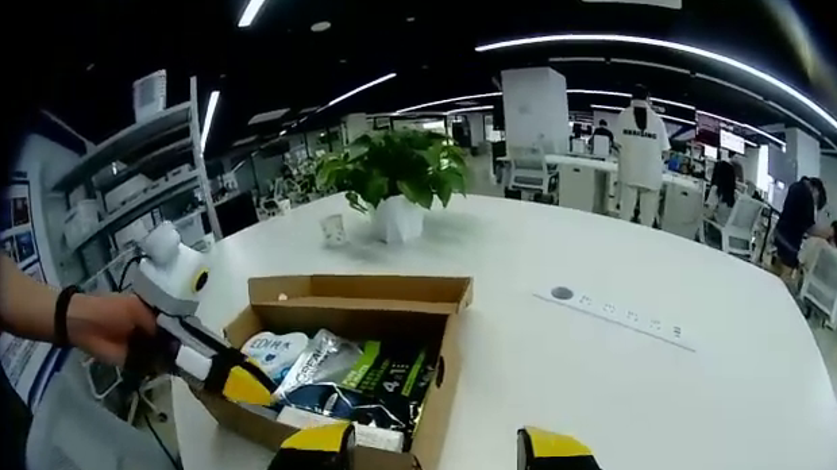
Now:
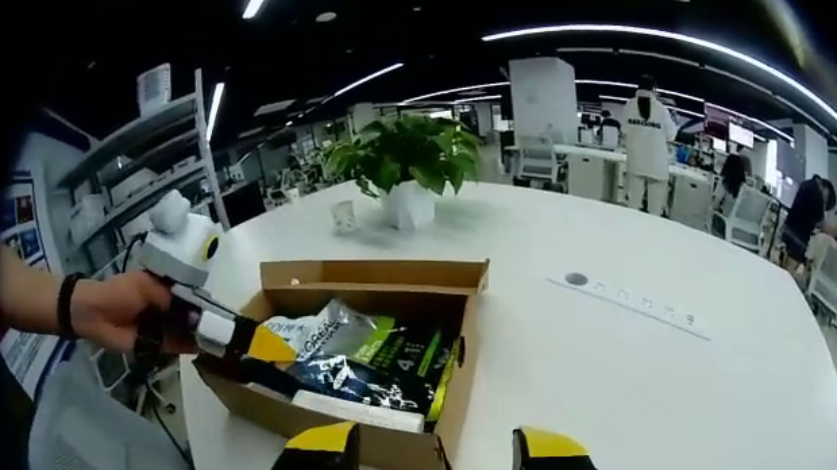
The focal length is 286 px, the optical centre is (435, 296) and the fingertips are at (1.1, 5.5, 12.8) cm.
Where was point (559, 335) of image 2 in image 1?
[543, 351]
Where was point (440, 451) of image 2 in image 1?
[418, 469]
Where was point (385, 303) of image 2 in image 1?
[370, 323]
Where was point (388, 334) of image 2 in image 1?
[374, 357]
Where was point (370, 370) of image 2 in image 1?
[356, 394]
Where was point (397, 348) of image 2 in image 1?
[383, 370]
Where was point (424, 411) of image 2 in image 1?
[409, 428]
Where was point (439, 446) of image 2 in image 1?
[416, 464]
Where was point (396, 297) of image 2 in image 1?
[380, 316]
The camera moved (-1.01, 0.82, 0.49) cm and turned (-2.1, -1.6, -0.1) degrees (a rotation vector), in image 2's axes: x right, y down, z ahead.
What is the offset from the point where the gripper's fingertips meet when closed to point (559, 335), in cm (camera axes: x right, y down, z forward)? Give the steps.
Match in image 1: (543, 351)
Lens distortion: small
With the camera's turn undone = (543, 351) rotated by (2.1, 1.6, 0.1) degrees = (551, 341)
Parallax in x = 551 - 559 = -8 px, too small to triangulate
Estimated depth: about 33.4 cm
Right of the camera: about 15.6 cm
Down from the camera: about 4.9 cm
Offset = (right, down, depth) - fingertips = (15.6, 4.9, 33.4) - (1.1, 5.5, 12.8) = (14.5, -0.6, 20.6) cm
Between the fingers? no
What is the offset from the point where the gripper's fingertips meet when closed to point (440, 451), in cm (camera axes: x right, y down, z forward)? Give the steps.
Match in image 1: (418, 469)
Lens distortion: too large to triangulate
Estimated depth: about 16.5 cm
Right of the camera: about 0.3 cm
Down from the camera: about 10.0 cm
Offset = (right, down, depth) - fingertips = (0.3, 10.0, 16.5) - (1.1, 5.5, 12.8) = (-0.8, 4.5, 3.7) cm
Between the fingers? no
